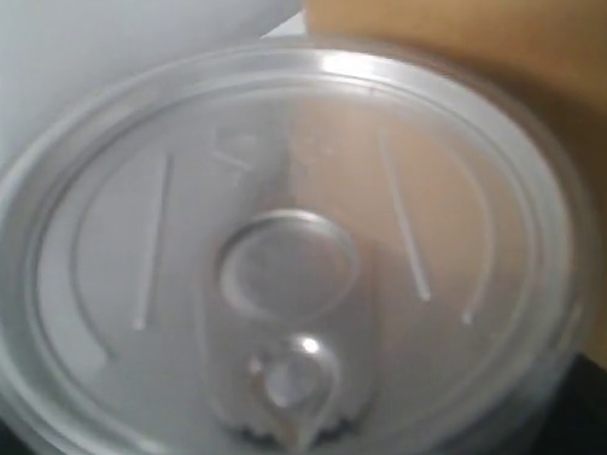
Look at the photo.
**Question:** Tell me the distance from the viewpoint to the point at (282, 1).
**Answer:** Its depth is about 633 mm.

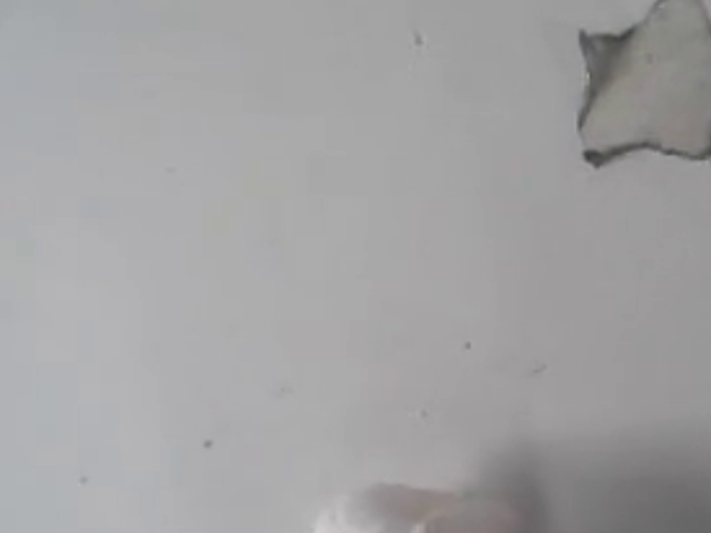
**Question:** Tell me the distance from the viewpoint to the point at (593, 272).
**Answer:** Its depth is about 162 mm.

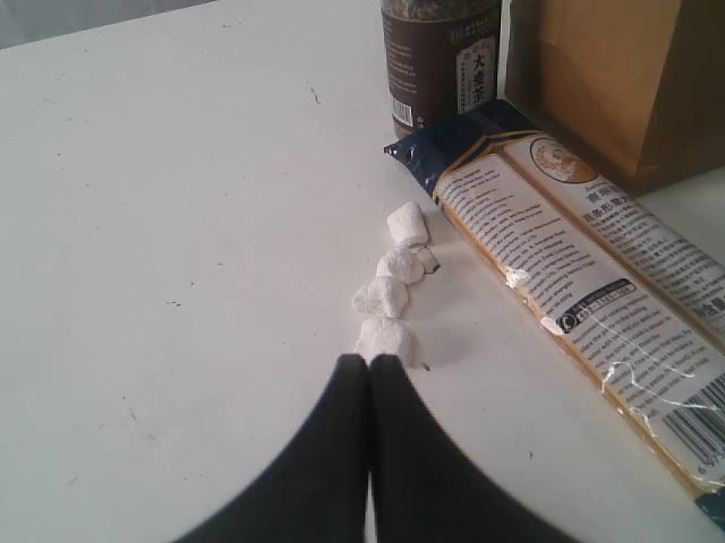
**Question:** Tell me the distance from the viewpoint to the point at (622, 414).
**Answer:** Its depth is about 234 mm.

